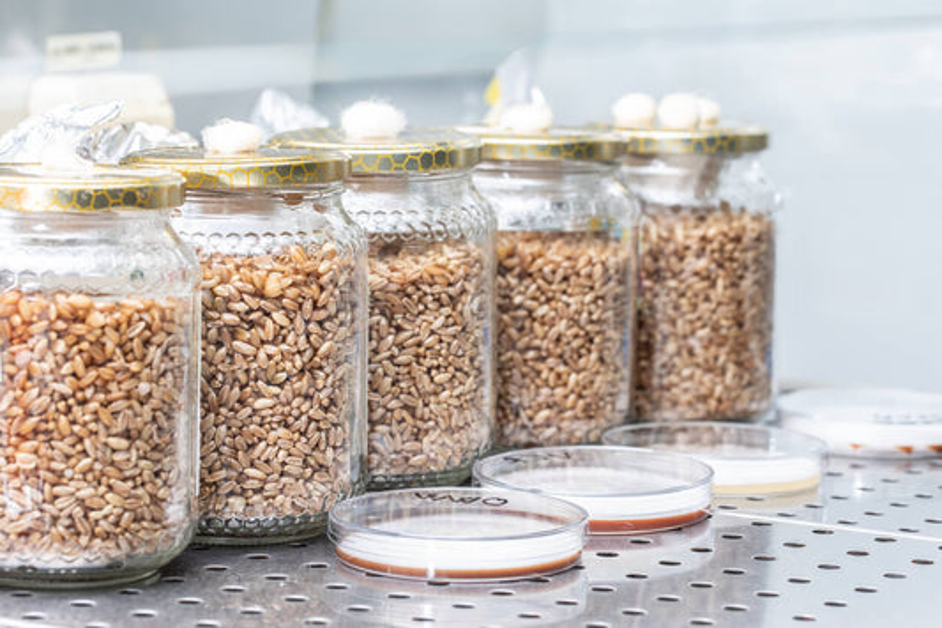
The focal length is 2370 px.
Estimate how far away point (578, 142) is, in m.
1.007
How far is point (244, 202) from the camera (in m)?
0.867
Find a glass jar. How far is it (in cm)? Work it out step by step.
Location: (276, 340)
Edge pixels: (265, 149), (287, 538)
Size in pixels = √((287 − 265)² + (538 − 149)²) = 390 px
Actual size ≈ 14.3 cm
Depth = focal length × actual size / size in pixels = 2370 × 14.3 / 390 = 86.9 cm
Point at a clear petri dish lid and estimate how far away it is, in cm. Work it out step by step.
Location: (458, 535)
Edge pixels: (327, 533), (584, 536)
Size in pixels = √((584 − 327)² + (536 − 533)²) = 257 px
Actual size ≈ 9.2 cm
Depth = focal length × actual size / size in pixels = 2370 × 9.2 / 257 = 84.8 cm
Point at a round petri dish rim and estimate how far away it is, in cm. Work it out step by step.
Location: (455, 538)
Edge pixels: (329, 519), (587, 517)
Size in pixels = √((587 − 329)² + (519 − 517)²) = 258 px
Actual size ≈ 9.3 cm
Depth = focal length × actual size / size in pixels = 2370 × 9.3 / 258 = 85.4 cm
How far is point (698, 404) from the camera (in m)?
1.100
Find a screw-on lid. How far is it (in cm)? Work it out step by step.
Location: (248, 167)
Edge pixels: (124, 161), (349, 170)
Size in pixels = √((349 − 124)² + (170 − 161)²) = 225 px
Actual size ≈ 8.1 cm
Depth = focal length × actual size / size in pixels = 2370 × 8.1 / 225 = 85.3 cm
